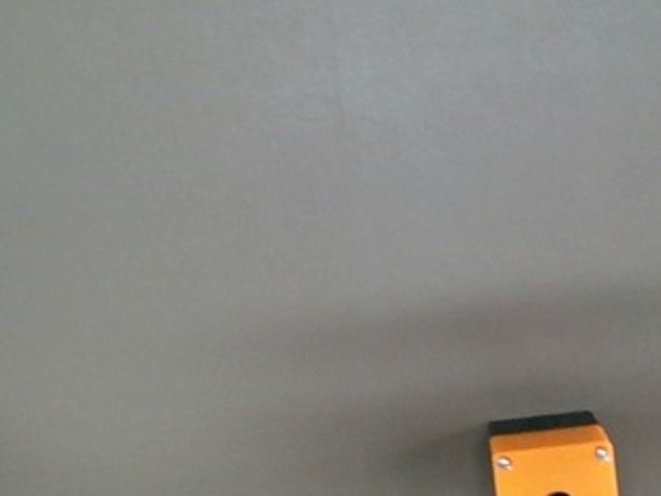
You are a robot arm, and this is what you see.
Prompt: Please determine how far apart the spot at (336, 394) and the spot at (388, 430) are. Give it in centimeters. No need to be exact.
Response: 4cm

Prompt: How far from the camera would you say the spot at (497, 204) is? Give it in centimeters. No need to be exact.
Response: 54cm

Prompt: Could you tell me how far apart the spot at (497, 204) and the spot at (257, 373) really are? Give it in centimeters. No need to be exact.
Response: 20cm

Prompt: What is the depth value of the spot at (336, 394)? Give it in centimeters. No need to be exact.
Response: 57cm

